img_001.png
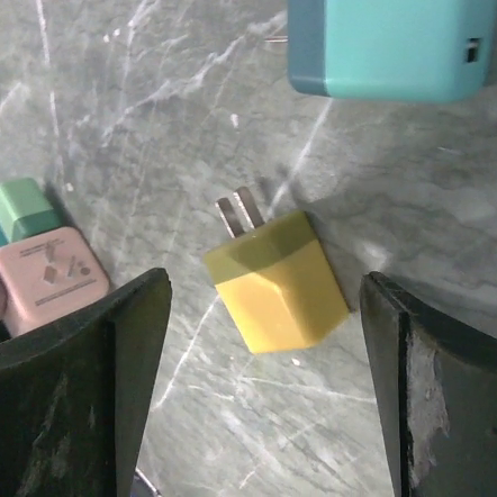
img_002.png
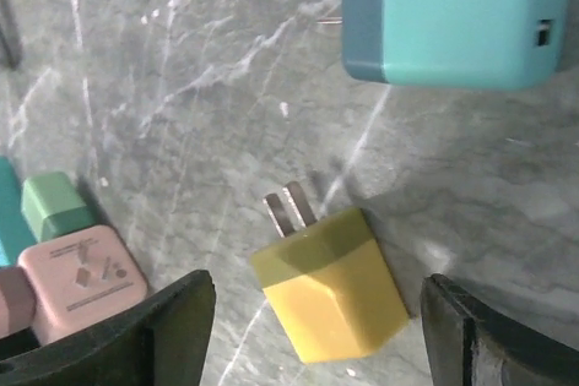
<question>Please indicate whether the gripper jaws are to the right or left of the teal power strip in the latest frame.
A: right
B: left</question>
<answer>B</answer>
